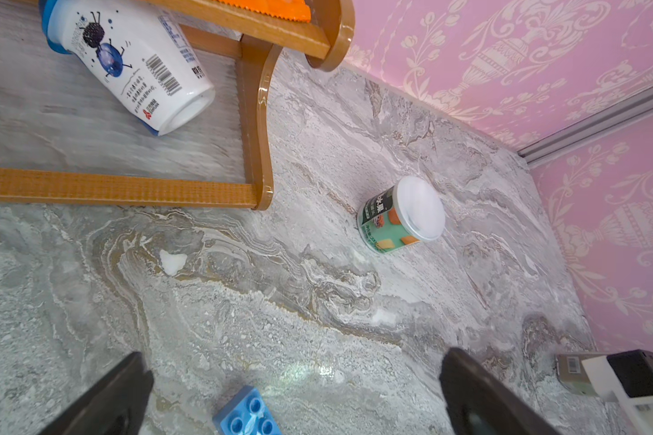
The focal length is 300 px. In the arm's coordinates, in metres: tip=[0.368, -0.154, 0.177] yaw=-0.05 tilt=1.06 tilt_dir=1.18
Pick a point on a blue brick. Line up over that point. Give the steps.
Blue brick: pixel (253, 429)
Going straight down, the gripper lands at: (181, 365)
Gap right in the image ≈ 0.051 m
Gap up in the image ≈ -0.037 m
Image right, in the arm's axes = (cos(yaw), sin(yaw)) = (cos(-0.05), sin(-0.05)) = (0.999, -0.050)
Image up, in the arm's axes = (-sin(yaw), cos(yaw)) = (0.050, 0.999)
Move = gap right * image right + gap up * image up = 0.051 * (0.999, -0.050) + (-0.037) * (0.050, 0.999) = (0.049, -0.040) m
Target = tip + move = (0.368, -0.154) + (0.049, -0.040) = (0.417, -0.194) m
Length of the move = sqrt(0.049^2 + (-0.040)^2) = 0.063 m
Lined up to begin with (within 0.02 m)? 0.063 >= 0.02, so no
